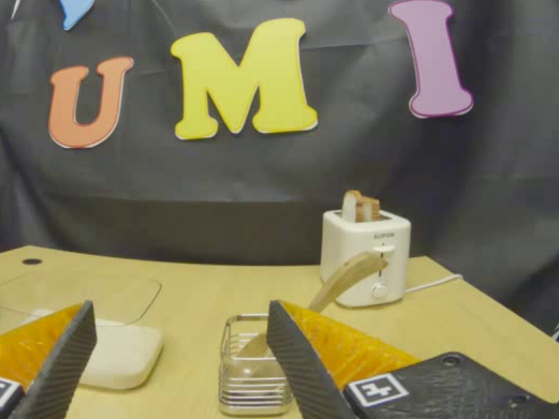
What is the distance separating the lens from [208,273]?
2.647ft

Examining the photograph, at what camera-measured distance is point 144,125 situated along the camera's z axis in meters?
0.877

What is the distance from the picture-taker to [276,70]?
78.6 cm

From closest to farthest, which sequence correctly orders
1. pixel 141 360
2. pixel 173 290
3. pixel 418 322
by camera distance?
pixel 141 360 → pixel 418 322 → pixel 173 290

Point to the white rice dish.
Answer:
[123,353]

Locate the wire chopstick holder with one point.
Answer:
(254, 382)

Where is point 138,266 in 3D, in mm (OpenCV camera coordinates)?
(-347, 169, 838)

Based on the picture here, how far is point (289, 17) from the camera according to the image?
766 millimetres

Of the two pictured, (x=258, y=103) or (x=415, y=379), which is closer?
(x=415, y=379)

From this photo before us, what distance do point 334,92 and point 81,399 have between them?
0.788 m

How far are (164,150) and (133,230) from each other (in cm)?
26.9

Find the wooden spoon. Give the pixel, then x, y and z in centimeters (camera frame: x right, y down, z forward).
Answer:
[343, 281], at (5.4, 6.4, 27.6)

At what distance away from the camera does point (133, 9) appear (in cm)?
87.1

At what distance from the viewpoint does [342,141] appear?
0.772 meters

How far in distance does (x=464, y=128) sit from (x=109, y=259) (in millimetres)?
977

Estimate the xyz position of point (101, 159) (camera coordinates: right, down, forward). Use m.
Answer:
(-0.503, -0.163, 0.909)

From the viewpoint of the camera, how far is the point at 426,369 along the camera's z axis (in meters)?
0.088

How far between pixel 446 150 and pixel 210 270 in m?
0.638

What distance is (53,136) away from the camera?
0.947 m

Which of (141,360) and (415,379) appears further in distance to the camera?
(141,360)

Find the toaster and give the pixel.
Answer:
(365, 243)
